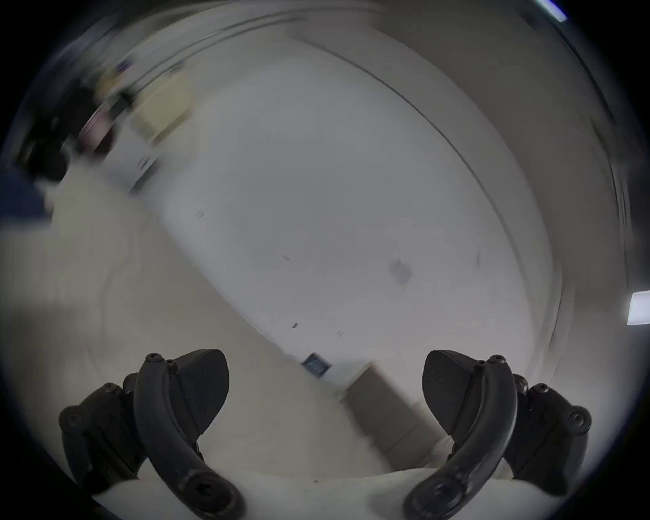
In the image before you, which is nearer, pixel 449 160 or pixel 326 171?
pixel 326 171

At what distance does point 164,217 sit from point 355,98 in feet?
6.61

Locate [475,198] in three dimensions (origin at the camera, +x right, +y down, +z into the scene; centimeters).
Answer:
(174.9, -71.1, 171.3)

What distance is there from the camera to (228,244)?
1126mm

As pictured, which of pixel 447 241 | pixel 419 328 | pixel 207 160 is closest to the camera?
pixel 207 160

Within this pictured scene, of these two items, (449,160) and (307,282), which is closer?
(307,282)

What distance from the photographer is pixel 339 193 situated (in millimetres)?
1327

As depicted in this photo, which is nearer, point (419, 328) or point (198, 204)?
point (198, 204)

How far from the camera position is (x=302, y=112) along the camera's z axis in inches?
52.21

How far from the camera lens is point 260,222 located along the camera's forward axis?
118.6 centimetres

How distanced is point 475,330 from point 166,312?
2.47m

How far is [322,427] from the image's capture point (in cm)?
60.3

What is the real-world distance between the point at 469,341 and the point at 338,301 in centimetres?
157.9

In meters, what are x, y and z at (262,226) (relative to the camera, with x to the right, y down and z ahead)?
(-0.403, -0.218, 1.188)

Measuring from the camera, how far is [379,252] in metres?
1.36

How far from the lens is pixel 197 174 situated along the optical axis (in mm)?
1102

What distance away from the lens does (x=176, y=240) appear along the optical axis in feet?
3.39

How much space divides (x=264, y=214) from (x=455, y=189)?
1870 millimetres

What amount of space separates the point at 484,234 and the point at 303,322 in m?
2.14

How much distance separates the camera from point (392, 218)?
141.0cm

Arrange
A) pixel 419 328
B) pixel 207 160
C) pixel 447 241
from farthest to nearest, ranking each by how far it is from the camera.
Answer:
1. pixel 447 241
2. pixel 419 328
3. pixel 207 160

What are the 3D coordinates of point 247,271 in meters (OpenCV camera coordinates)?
(-0.485, 0.068, 1.142)

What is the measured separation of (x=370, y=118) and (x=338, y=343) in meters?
1.96
